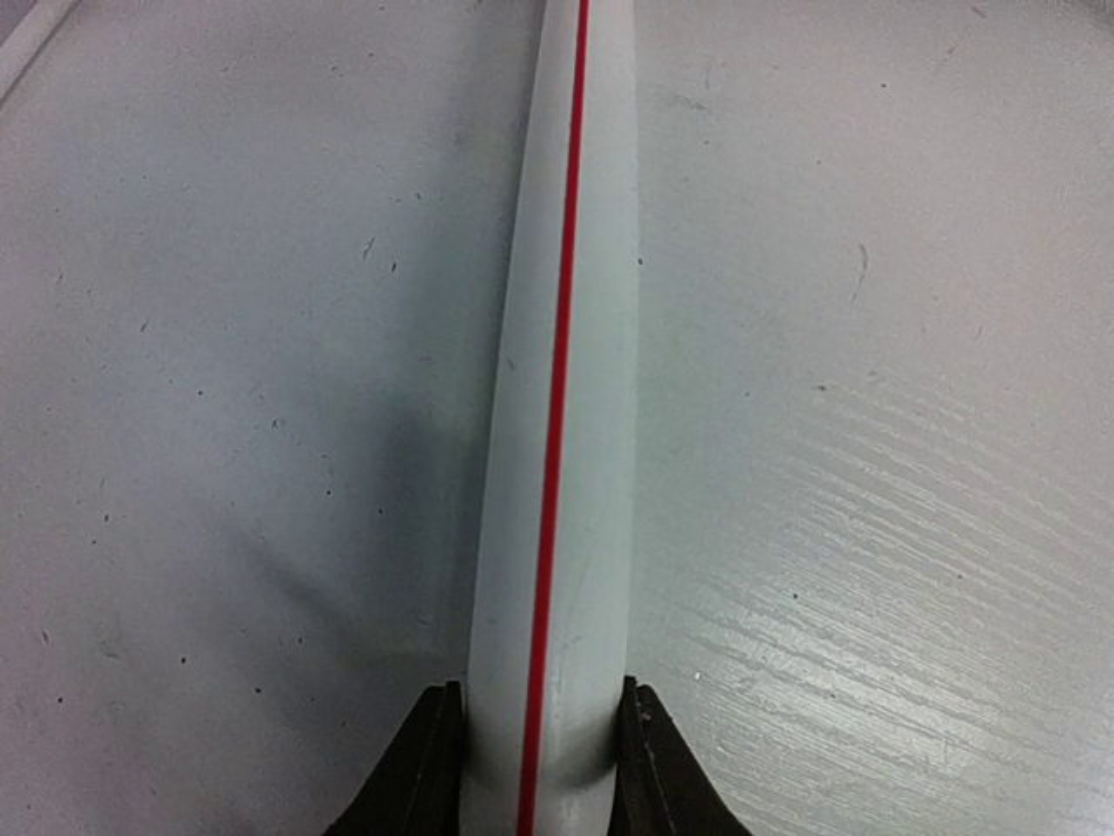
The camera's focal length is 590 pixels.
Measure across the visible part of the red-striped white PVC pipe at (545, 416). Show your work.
True size ≈ 2.7 cm
Edge pixels: (494, 412), (635, 424)
Size in the image = √((635 - 494)² + (424 - 412)²) = 142 px
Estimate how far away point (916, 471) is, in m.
0.10
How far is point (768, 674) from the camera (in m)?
0.10
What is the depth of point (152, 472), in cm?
12.6
